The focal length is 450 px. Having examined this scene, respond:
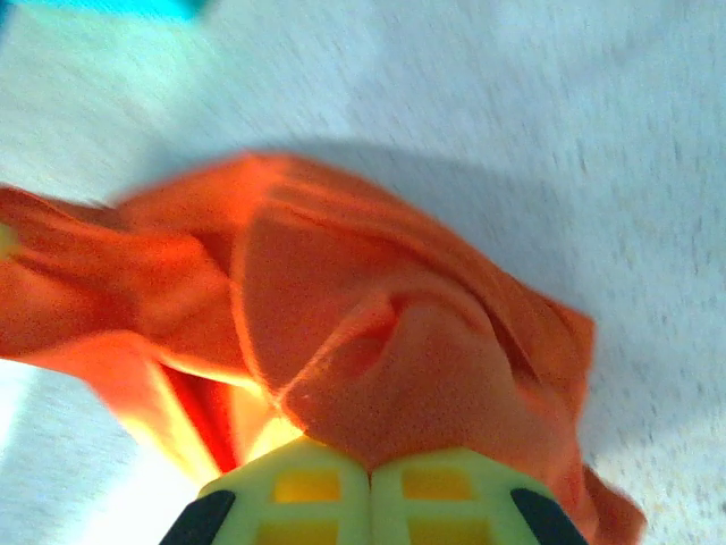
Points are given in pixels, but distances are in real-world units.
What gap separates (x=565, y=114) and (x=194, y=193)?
0.233m

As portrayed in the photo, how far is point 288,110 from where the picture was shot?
1.069 feet

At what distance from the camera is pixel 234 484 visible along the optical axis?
6.5 cm

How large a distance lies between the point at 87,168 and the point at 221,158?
144 mm

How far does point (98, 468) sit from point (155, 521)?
0.065 metres

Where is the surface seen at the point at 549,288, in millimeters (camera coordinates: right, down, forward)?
(102, 7, 243)

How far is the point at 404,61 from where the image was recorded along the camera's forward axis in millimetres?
301

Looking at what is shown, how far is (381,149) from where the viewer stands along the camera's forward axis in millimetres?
294

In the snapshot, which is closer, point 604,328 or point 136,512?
point 604,328

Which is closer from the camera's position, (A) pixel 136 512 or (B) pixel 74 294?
(B) pixel 74 294

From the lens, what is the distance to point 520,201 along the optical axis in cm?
25.8

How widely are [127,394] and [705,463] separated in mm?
303

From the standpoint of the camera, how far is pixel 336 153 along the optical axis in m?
0.305

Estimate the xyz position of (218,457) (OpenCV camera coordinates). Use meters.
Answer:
(-0.080, 0.098, 0.241)

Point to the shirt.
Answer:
(374, 329)

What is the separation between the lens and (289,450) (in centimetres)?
7.5

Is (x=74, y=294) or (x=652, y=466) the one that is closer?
(x=652, y=466)

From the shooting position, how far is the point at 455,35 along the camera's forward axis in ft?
0.957
